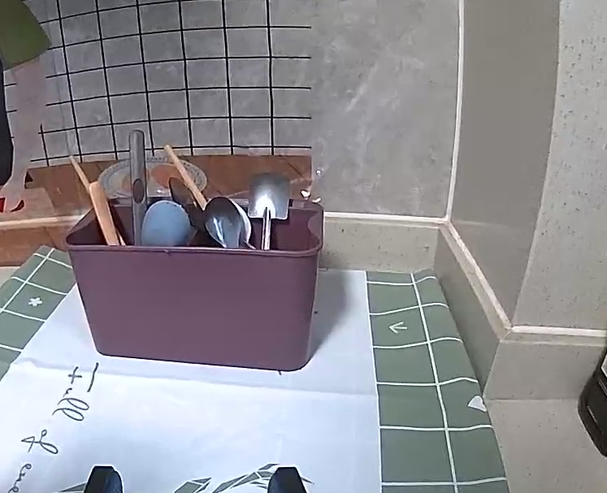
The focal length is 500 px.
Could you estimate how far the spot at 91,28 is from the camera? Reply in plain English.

From where the picture was taken, the spot at 91,28 is about 44cm away.

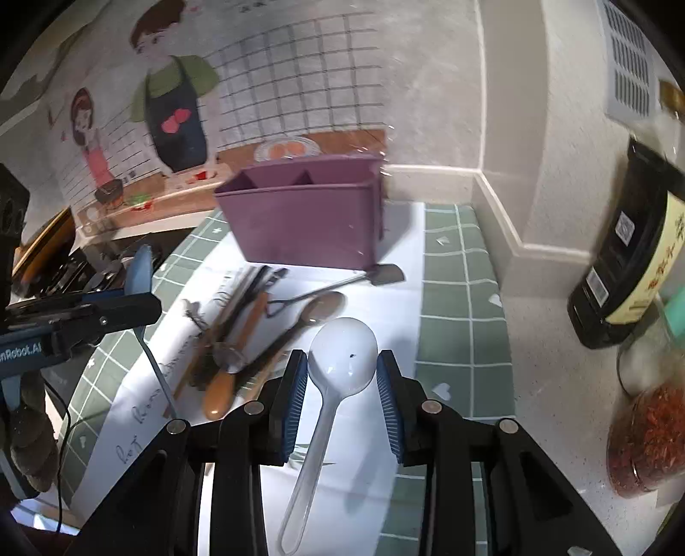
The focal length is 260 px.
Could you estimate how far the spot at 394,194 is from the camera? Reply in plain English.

From where the picture was taken, the spot at 394,194 is about 39cm away.

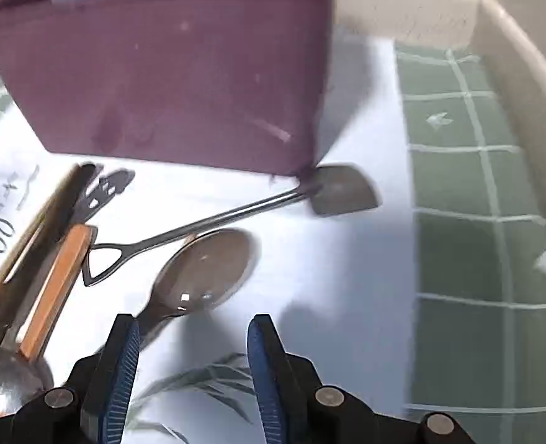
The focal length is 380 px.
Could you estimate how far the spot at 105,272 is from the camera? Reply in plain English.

From where the picture was taken, the spot at 105,272 is about 17cm away.

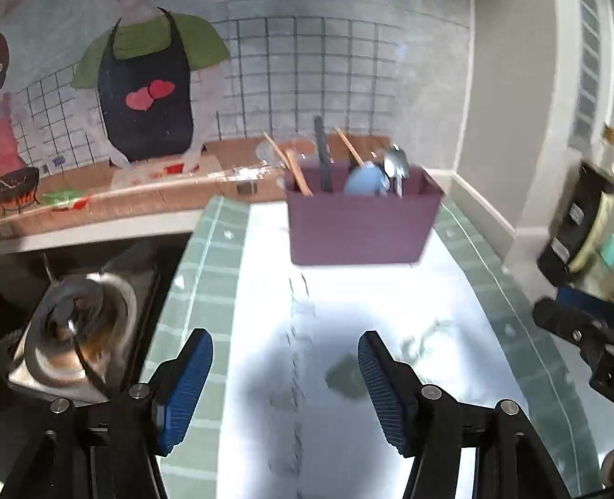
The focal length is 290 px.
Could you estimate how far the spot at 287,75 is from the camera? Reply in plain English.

From where the picture was taken, the spot at 287,75 is about 37cm away.

